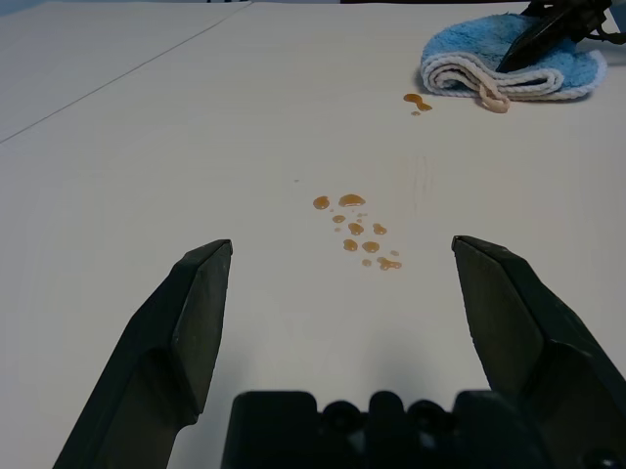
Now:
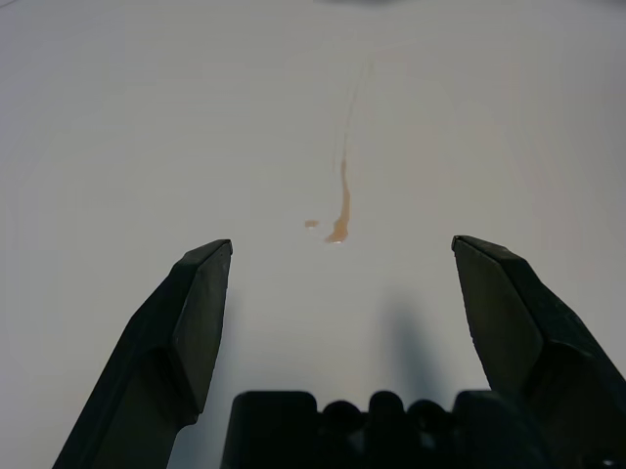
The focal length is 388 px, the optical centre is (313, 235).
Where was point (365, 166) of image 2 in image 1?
[388, 245]
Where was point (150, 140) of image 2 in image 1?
[187, 224]
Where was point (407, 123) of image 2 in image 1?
[427, 200]
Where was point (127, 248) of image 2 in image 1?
hidden
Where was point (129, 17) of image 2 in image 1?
[170, 109]
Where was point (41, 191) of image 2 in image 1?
[90, 277]
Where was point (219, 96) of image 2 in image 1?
[250, 180]
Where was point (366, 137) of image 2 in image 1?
[388, 215]
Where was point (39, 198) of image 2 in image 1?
[88, 284]
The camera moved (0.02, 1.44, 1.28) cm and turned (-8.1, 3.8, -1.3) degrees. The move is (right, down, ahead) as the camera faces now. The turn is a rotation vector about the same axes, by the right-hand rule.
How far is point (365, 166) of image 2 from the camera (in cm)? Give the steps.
Match in image 1: (388, 245)
Lens distortion: small
Without the rotation = (388, 245) rotated by (8.1, -3.8, 1.3) degrees = (362, 192)
Disparity in y = 192 - 166 = 26 px
Pixels from centre = 192 - 235 = -43 px
Depth = (focal length * move down - pixels from centre * move ahead) / disparity = (388 * 1.44 - (-43) * 1.28) / 26 = (558.72 - (-55.04)) / 26 = 613.76 / 26 = 23.6 cm
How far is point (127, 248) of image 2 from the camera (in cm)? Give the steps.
Match in image 1: hidden, so can't triangulate
Estimated depth: about 19.6 cm
